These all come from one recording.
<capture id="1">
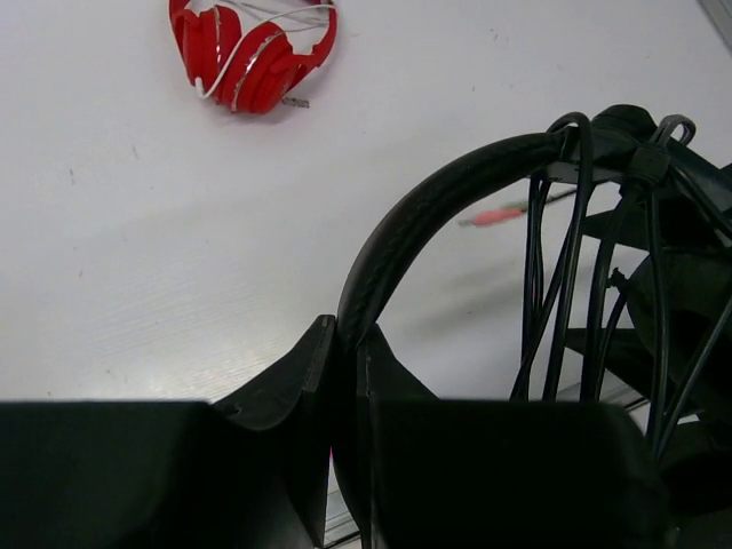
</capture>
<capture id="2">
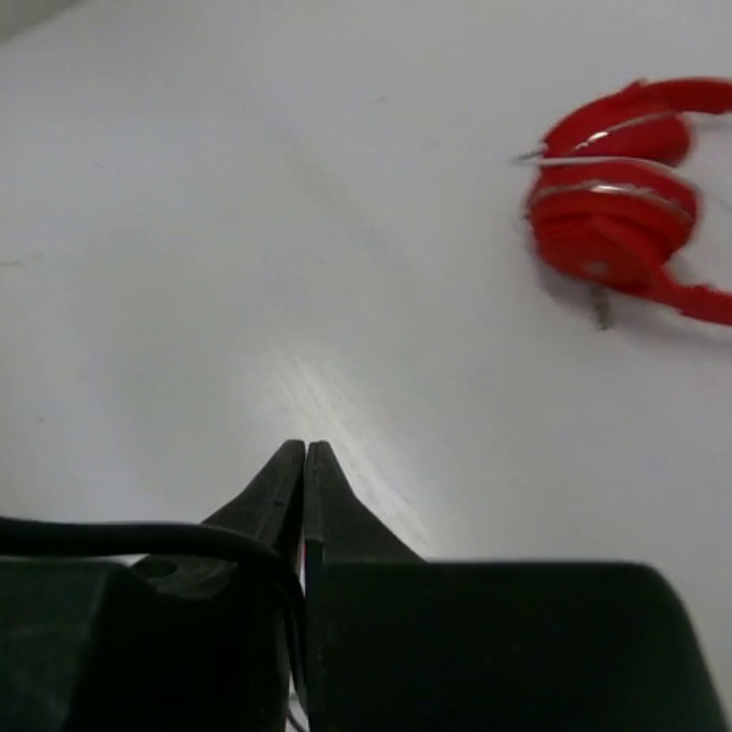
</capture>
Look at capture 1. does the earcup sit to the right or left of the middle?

left

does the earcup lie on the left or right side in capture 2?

right

